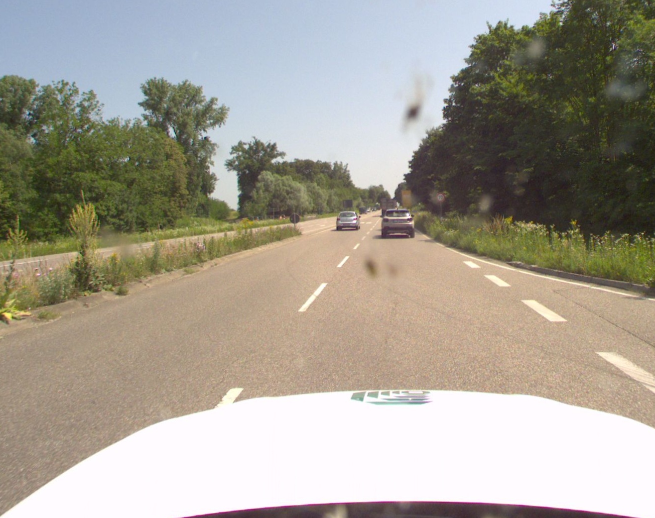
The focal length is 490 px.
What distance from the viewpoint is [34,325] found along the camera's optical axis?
289 inches

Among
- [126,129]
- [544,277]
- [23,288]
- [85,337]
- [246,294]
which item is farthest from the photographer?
[126,129]

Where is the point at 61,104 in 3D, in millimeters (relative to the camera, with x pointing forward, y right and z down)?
(49886, -25790, -15100)

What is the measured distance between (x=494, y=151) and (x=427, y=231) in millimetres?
7524

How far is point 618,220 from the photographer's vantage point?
1807cm

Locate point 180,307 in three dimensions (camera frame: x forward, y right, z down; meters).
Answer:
(8.46, -2.34, 0.74)

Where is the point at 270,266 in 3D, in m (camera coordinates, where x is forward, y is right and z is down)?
(13.93, -1.50, 0.17)

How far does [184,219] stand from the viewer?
269 feet

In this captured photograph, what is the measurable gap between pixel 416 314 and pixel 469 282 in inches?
129

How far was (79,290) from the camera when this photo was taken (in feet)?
29.4

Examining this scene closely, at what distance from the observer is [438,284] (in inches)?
389

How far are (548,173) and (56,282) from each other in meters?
24.0

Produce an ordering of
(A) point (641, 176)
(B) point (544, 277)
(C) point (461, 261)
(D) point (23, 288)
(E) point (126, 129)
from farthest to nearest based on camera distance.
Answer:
1. (E) point (126, 129)
2. (A) point (641, 176)
3. (C) point (461, 261)
4. (B) point (544, 277)
5. (D) point (23, 288)

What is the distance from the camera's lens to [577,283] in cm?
944

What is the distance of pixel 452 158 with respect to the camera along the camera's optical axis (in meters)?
33.2

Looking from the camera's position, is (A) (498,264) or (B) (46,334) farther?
(A) (498,264)

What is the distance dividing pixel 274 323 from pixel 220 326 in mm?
715

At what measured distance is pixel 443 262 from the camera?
13915 mm

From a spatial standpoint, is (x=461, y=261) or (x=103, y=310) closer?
(x=103, y=310)

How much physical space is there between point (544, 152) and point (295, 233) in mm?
13705

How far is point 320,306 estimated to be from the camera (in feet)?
26.5

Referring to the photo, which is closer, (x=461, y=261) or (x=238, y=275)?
(x=238, y=275)

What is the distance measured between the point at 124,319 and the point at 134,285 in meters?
2.81
